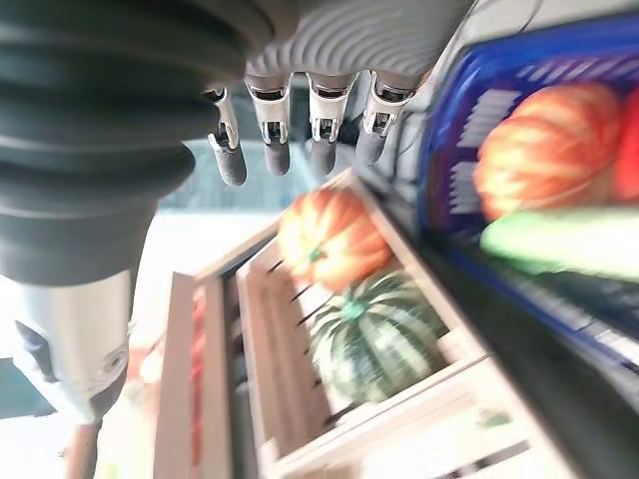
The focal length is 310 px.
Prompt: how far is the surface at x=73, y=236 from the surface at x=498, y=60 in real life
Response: 61.4 cm.

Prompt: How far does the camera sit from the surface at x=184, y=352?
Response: 59.1 cm.

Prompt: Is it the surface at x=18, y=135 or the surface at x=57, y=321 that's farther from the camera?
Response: The surface at x=57, y=321.

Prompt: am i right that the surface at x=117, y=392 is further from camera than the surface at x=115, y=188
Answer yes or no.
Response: Yes.

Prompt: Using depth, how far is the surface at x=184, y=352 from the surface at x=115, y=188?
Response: 59.2 cm.

